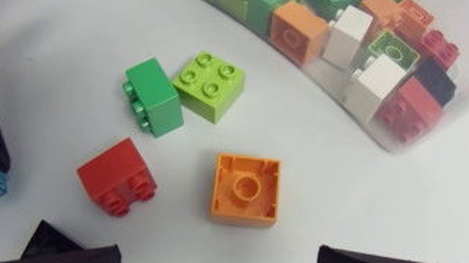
> Poking the container at pixel 410,13 so it moves toward the image's vertical centre line: right or left side?
right
> Before grasping, the arm should get the container at pixel 410,13 into the image centre. Should the camera yaw right or left?
right
